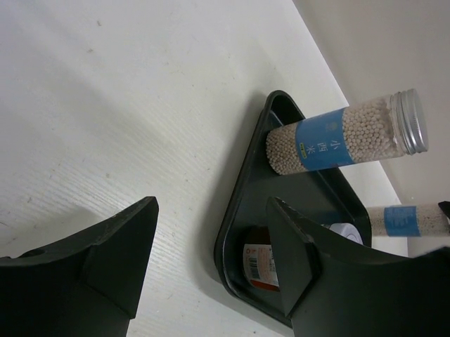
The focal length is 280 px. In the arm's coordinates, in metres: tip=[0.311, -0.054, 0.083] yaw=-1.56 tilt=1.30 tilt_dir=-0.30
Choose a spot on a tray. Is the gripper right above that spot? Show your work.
Tray: pixel (322, 194)
Spot straight below the gripper: (140, 214)
Offset right in the image ≈ 0.303 m
Offset up in the image ≈ 0.056 m
Image right, in the arm's axes = (cos(yaw), sin(yaw)) = (cos(-1.56), sin(-1.56)) = (0.011, -1.000)
Image up, in the arm's axes = (-sin(yaw), cos(yaw)) = (1.000, 0.011)
Move = offset right × image right + offset up × image up = 0.303 × (0.011, -1.000) + 0.056 × (1.000, 0.011) = (0.059, -0.302) m
Goal = tip + move = (0.311, -0.054) + (0.059, -0.302) = (0.370, -0.356) m
Distance to move = √(0.059² + (-0.302)²) = 0.308 m
Lined up (within 0.02 m)? 0.308 ≥ 0.02, so no
